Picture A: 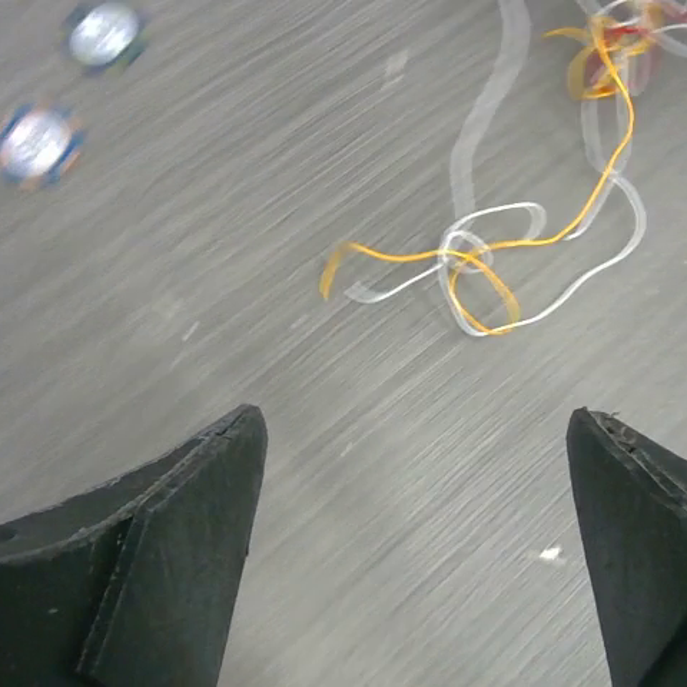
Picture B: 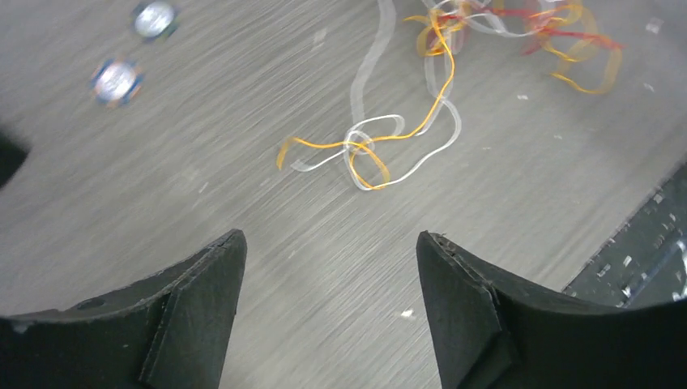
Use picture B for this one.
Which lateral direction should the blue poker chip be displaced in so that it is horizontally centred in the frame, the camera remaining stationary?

right

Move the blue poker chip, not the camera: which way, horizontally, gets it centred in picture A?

right

